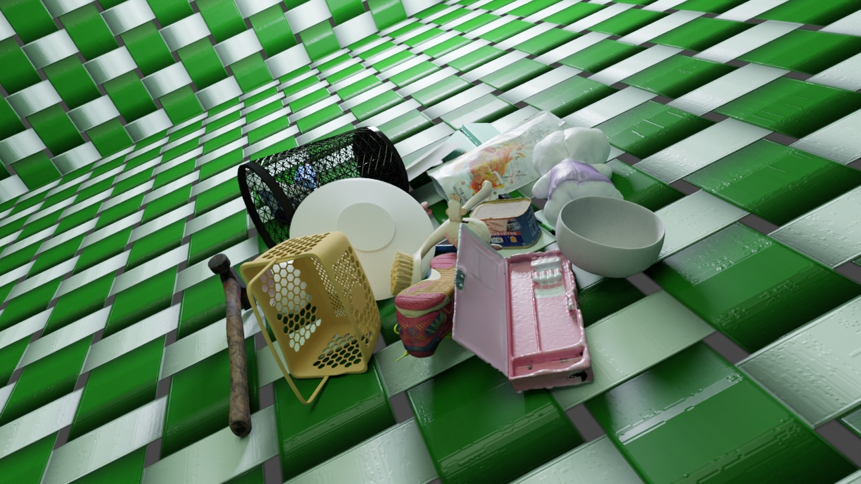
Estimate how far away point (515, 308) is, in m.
0.71
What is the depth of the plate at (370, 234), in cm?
96.0
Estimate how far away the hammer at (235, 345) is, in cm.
91.4
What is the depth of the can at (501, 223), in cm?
94.0
